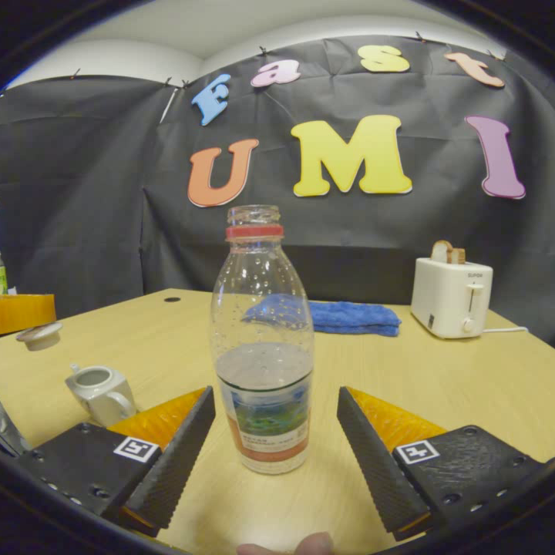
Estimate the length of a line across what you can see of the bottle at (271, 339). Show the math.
Actual span ~ 5.5 cm
Endpoints: (210, 339), (313, 339)
Apparent span = 313 - 210 = 103 px
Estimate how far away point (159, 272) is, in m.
0.884
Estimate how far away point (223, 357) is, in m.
0.130
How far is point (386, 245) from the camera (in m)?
0.582
